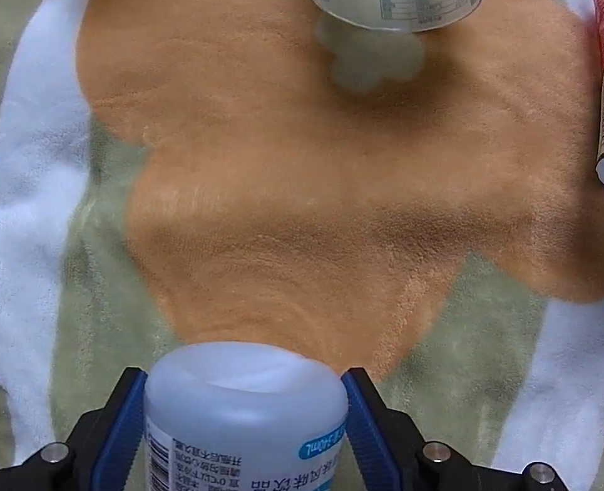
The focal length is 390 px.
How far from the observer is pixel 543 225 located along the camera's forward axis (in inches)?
4.98

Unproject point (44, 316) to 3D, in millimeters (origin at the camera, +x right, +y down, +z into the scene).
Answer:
(-120, 32, 150)

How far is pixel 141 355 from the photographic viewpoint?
0.149 metres

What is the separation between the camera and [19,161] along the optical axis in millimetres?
150

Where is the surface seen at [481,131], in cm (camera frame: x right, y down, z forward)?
(6.7, -4.3, 12.8)

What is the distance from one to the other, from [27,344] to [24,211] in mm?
67

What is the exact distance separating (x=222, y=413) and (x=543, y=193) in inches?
5.25

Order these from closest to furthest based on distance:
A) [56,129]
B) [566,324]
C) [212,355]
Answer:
[212,355] → [566,324] → [56,129]

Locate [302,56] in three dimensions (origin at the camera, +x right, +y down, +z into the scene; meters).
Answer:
(0.002, -0.073, 0.137)

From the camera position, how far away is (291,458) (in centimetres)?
8.3

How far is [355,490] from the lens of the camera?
0.453 feet

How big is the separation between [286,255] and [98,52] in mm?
127

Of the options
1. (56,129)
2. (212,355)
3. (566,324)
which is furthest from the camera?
(56,129)

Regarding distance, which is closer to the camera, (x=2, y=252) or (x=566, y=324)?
(x=566, y=324)

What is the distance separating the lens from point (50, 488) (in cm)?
5.2

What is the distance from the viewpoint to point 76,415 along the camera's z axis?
15.3 cm

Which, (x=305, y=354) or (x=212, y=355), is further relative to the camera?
(x=305, y=354)

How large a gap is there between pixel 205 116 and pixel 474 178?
0.104m

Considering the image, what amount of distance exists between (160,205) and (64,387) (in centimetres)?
10.4

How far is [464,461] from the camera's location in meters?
0.072

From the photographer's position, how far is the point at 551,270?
0.127 metres

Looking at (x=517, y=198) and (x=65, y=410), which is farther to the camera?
(x=65, y=410)

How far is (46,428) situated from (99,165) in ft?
0.465
